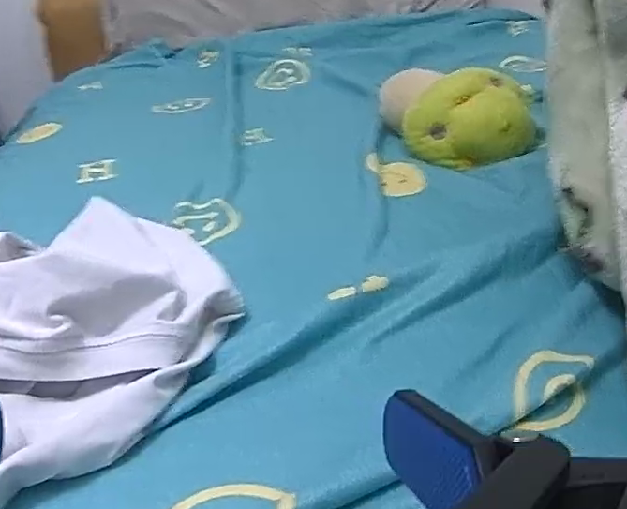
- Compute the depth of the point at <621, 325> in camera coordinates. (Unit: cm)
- 44.1 centimeters.
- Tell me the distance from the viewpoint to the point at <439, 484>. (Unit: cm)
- 11.0 centimeters.
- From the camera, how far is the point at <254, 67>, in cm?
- 101.0 centimeters.
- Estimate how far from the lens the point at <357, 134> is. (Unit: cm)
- 75.6 centimeters.
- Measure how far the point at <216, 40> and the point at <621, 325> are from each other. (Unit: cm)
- 85.2 centimeters.
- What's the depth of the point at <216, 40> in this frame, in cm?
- 110.0 centimeters.
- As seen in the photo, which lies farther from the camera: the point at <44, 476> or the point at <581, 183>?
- The point at <581, 183>.
